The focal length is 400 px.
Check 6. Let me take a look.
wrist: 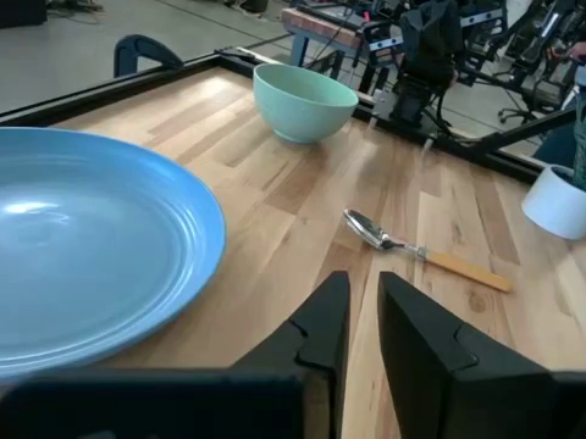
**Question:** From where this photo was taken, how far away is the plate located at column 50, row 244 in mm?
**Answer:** Approximately 307 millimeters

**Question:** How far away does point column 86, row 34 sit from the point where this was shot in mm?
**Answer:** Approximately 3446 millimeters

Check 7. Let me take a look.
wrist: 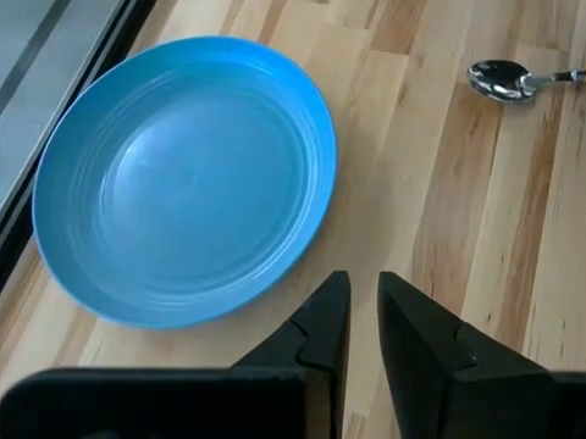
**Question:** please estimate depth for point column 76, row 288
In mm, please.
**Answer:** Approximately 308 millimeters

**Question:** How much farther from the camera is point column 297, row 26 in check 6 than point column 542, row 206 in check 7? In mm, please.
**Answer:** 1519 millimeters

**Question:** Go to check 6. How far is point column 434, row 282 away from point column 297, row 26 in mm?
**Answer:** Approximately 1704 millimeters

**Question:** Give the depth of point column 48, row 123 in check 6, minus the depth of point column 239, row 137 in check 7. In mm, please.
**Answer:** 84 millimeters

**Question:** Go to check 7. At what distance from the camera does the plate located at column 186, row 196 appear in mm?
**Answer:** Approximately 342 millimeters

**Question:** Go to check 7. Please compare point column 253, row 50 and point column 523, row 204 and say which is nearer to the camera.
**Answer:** Point column 523, row 204

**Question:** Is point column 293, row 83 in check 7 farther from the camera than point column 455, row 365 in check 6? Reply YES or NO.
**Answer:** YES

